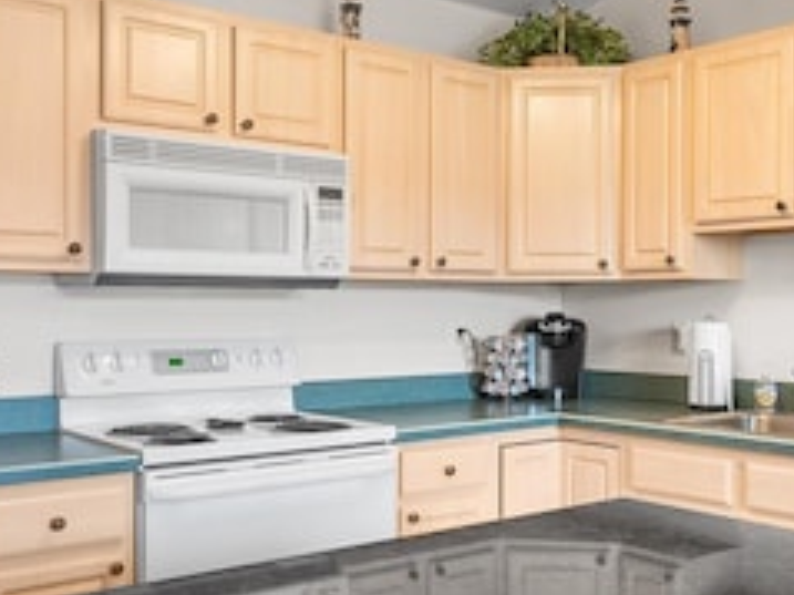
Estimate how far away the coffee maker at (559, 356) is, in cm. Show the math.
Edges: (558, 311), (558, 400)
Actual size ≈ 35.5 cm
Apparent size = 400 - 311 = 89 px
Focal length ≈ 1030 px
Distance from the camera = focal length * actual size / apparent size = 1030 * 35.5 / 89 = 410.8 cm
